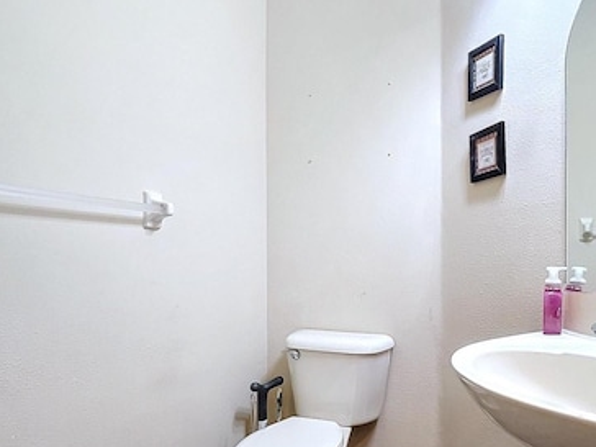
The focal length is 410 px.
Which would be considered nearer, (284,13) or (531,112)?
(531,112)

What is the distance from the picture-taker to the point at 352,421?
143 cm

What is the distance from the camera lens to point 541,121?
106 cm

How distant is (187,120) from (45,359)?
32.6 inches

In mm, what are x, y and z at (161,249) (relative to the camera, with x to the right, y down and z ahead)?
(-408, 94, 1437)

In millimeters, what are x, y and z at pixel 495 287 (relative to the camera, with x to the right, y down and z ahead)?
(625, 202, 1167)

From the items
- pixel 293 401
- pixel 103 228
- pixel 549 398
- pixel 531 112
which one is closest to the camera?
pixel 549 398

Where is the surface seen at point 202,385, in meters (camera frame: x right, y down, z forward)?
(-0.31, 0.58, 1.52)

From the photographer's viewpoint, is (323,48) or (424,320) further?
(323,48)

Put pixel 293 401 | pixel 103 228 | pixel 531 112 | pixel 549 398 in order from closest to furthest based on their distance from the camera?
pixel 549 398, pixel 531 112, pixel 103 228, pixel 293 401

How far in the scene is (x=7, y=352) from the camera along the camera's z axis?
1.08 meters

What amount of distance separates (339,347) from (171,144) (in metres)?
0.89

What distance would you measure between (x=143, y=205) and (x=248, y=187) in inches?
19.8

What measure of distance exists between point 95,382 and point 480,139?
133 centimetres

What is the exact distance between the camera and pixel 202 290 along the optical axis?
1.56 metres

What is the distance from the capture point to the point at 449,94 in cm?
142

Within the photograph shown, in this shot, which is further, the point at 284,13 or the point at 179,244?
the point at 284,13

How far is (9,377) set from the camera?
1080mm

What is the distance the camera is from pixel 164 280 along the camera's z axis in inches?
56.5

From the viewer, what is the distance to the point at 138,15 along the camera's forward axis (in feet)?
4.65

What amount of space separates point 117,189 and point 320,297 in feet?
2.61

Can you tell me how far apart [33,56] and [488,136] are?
1.22 meters

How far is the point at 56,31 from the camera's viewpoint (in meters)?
1.22
